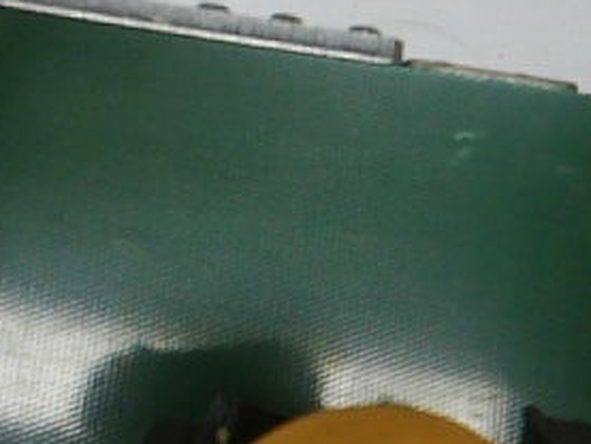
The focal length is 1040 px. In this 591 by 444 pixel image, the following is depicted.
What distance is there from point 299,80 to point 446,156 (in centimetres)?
2.9

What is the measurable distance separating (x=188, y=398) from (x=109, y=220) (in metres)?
0.03

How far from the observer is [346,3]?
10.31 inches

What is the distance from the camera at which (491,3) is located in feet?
0.86

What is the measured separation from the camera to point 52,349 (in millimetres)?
176

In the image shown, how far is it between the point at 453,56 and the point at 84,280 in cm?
12.3

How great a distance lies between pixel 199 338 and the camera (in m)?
0.18

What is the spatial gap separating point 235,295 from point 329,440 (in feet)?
0.24

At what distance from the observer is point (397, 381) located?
17.8 cm

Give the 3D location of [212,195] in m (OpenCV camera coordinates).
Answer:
(-0.014, -0.005, 0.181)

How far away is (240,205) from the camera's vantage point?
0.18m

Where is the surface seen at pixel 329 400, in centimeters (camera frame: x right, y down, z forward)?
(0.6, 3.0, 17.7)

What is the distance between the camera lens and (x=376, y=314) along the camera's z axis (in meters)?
0.18

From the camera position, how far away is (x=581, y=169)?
7.31 inches

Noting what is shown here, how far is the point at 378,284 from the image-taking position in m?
0.18

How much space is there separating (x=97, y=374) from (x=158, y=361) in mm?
10

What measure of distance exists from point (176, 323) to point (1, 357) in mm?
29

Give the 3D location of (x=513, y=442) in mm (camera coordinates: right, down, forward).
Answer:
(37, 38, 177)
